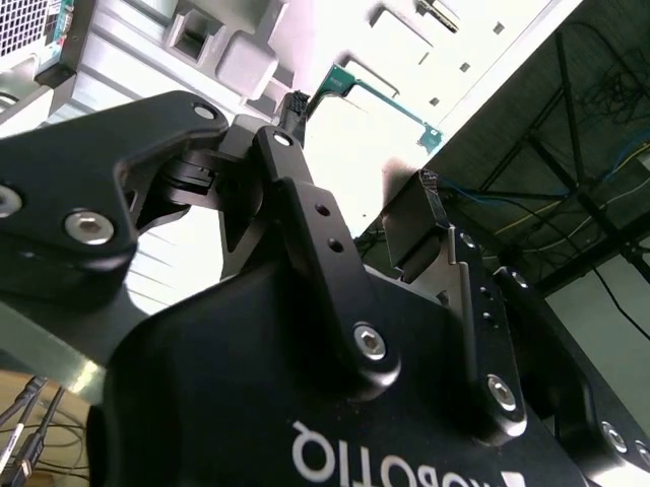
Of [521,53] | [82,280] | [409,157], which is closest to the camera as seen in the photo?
[82,280]

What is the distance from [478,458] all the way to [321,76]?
1.178 ft

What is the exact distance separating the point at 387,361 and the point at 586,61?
144.6 cm

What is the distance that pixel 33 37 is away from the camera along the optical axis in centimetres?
28.9

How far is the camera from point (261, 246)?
101mm

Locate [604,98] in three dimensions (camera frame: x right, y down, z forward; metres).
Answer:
(0.884, -0.450, 1.247)

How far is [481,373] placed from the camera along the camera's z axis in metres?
0.080

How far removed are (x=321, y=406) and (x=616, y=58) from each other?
1.511 metres

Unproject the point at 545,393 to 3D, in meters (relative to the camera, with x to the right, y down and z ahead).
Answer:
(0.060, 0.041, 0.107)

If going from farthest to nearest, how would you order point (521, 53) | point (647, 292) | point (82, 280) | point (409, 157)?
point (647, 292)
point (521, 53)
point (409, 157)
point (82, 280)

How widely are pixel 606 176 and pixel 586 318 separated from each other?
0.523 metres

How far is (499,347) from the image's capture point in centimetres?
9.0

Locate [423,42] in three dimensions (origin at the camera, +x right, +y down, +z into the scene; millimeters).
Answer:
(86, -172, 344)

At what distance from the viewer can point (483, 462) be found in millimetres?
73

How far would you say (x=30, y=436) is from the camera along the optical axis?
1.813 ft

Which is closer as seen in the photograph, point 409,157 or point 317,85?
point 409,157

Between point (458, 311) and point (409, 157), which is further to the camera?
point (409, 157)

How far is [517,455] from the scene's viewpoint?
79mm

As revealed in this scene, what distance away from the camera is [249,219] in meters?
0.114

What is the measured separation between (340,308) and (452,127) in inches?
15.19

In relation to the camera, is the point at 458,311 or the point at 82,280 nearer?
the point at 82,280

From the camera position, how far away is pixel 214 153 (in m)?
0.107

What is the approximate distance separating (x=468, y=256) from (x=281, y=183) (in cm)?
6.1
